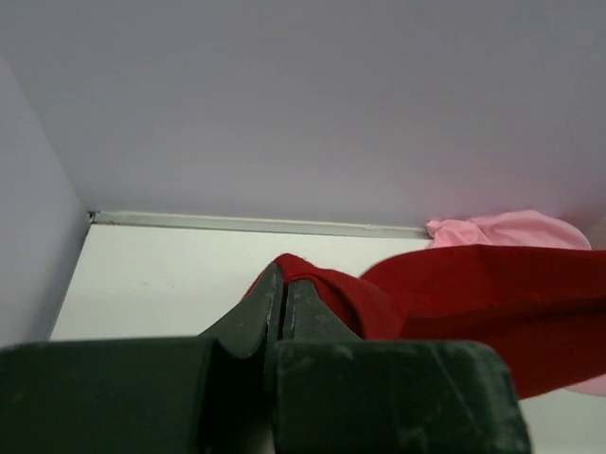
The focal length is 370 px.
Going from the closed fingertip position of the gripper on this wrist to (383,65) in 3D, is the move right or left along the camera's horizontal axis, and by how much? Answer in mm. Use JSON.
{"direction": "right", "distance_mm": 120}

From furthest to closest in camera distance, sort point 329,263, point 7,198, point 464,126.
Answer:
point 329,263 → point 464,126 → point 7,198

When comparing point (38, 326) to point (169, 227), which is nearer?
point (38, 326)

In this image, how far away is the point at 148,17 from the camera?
0.474 m

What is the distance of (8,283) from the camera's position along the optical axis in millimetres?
543

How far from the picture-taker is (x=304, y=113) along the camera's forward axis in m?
0.606

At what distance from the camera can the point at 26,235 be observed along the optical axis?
1.914 ft

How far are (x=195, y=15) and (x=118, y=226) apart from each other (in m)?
0.458

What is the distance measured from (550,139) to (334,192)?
41.1cm

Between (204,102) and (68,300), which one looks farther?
(68,300)

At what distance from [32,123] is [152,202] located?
0.248 m

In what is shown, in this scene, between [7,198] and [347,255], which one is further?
[347,255]

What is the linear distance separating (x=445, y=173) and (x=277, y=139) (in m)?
0.342

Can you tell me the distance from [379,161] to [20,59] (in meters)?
0.579

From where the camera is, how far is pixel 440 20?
0.494 meters

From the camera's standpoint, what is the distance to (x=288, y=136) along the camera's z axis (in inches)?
25.41

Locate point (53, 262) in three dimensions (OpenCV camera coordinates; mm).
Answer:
(-457, 55, 665)

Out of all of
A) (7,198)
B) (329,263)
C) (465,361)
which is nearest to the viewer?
(465,361)

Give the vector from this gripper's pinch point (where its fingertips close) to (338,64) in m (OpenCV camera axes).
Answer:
(0.054, -0.262, 0.391)

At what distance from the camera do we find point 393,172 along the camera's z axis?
0.727 metres

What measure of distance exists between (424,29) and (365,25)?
82 mm

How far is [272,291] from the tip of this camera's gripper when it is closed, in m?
0.039

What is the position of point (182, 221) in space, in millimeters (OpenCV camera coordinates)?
(-264, -23, 790)

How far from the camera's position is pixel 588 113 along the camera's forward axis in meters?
0.630

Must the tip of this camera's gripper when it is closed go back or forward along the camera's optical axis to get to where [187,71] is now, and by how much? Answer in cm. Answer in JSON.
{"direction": "forward", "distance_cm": 38.7}

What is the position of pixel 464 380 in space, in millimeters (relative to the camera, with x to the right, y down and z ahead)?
(14, 13, 32)

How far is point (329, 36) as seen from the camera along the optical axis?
50.5 cm
